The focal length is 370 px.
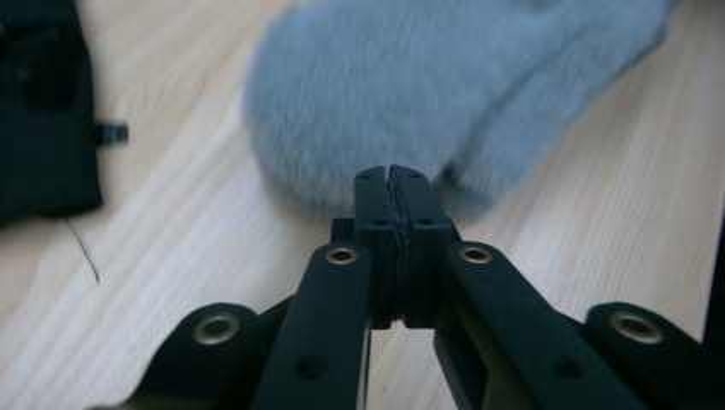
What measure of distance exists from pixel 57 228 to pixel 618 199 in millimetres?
256

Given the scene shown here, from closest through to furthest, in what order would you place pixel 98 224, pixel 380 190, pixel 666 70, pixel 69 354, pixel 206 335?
pixel 206 335 → pixel 380 190 → pixel 69 354 → pixel 98 224 → pixel 666 70

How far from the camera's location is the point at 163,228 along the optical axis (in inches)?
6.23

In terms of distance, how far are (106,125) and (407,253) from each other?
16.9 centimetres

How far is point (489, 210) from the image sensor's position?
0.171 metres

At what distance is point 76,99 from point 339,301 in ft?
0.584

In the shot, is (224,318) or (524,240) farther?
(524,240)

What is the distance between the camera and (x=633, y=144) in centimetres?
19.8

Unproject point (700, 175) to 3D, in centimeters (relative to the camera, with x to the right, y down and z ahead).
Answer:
(17.5, -1.6, 19.1)

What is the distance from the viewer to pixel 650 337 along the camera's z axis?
0.189 feet

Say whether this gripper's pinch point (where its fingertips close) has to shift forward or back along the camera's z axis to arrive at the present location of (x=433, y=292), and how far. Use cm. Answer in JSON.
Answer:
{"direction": "back", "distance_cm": 2.8}

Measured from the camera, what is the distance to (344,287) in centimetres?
6.7

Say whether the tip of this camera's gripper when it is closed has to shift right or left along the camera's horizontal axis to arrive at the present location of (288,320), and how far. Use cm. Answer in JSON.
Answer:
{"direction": "left", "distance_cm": 2.2}

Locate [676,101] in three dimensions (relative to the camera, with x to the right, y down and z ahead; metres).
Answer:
(0.183, -0.061, 0.215)

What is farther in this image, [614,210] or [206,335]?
[614,210]

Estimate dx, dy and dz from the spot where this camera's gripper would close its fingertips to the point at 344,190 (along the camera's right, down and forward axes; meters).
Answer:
(-0.017, -0.007, 0.025)

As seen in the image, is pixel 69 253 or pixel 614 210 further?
pixel 614 210

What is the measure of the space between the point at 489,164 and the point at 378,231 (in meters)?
0.086

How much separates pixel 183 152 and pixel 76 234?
0.182 feet

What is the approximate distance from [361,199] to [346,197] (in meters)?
0.042

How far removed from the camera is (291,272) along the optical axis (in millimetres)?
154

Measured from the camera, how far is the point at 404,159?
148 mm

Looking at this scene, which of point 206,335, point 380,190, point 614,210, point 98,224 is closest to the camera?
point 206,335

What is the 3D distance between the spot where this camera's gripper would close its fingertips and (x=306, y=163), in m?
0.041

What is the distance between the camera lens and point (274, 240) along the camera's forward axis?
0.523ft

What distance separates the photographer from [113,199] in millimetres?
163

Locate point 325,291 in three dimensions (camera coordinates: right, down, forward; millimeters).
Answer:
(-7, 15, 66)
